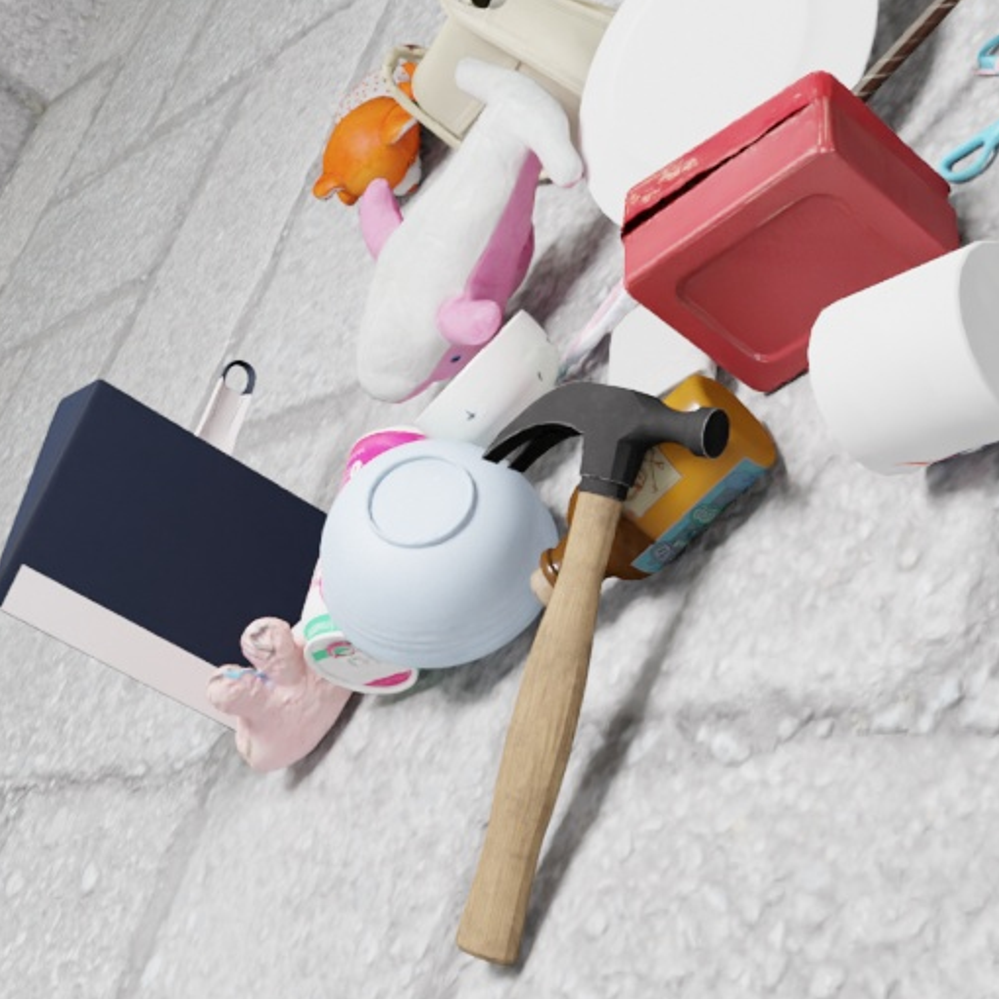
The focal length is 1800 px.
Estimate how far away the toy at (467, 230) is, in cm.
129.4
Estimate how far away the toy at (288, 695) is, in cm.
118.9
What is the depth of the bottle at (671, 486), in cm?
101.4
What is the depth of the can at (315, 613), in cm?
118.7
